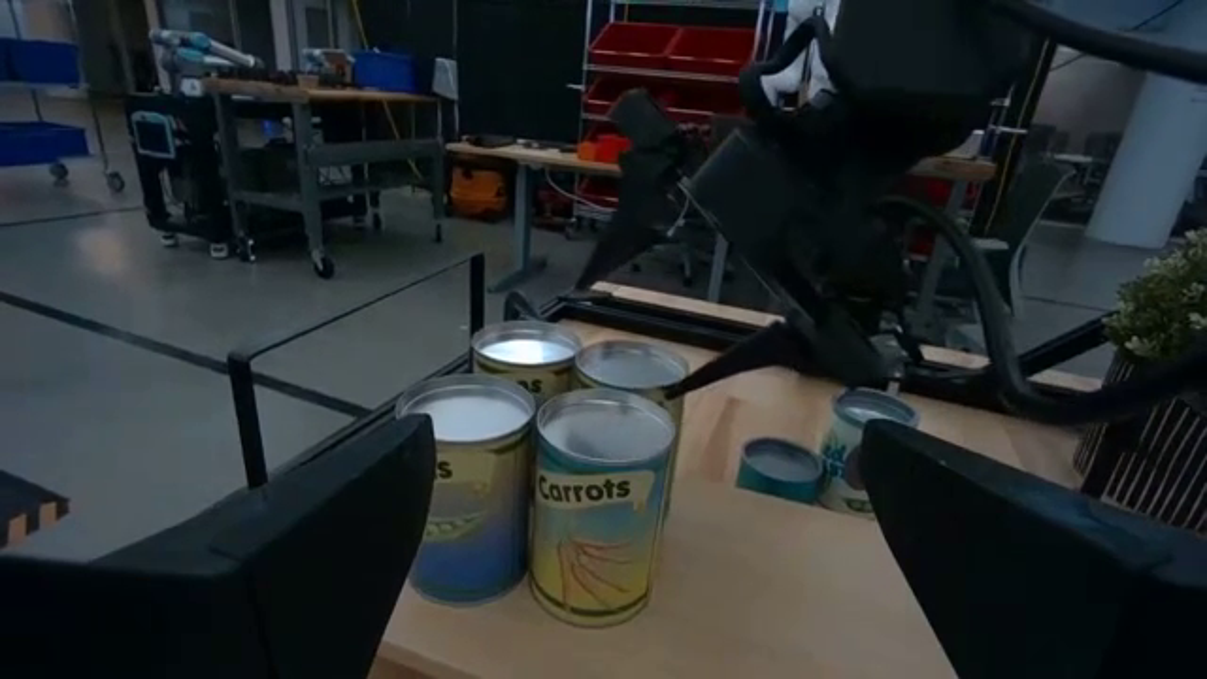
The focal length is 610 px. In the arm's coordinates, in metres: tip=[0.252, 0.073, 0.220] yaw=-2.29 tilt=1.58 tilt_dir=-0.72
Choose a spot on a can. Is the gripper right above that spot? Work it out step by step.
Can: at (606, 430)
Where the gripper would land: below the picture
Gap right in the picture: about -0.004 m
Gap up in the picture: about 0.169 m
Picture right, in the arm's axes = (cos(yaw), sin(yaw)) = (cos(-2.29), sin(-2.29)) = (-0.659, -0.752)
Picture up, in the arm's axes = (-sin(yaw), cos(yaw)) = (0.752, -0.659)
Move = gap right * picture right + gap up * picture up = -0.004 * (-0.659, -0.752) + 0.169 * (0.752, -0.659) = (0.130, -0.108) m
New position = tip + move = (0.252, 0.073) + (0.130, -0.108) = (0.382, -0.035) m
Length of the move = sqrt(0.130^2 + (-0.108)^2) = 0.169 m
Lined up (within 0.02 m)? 0.169 >= 0.02, so no
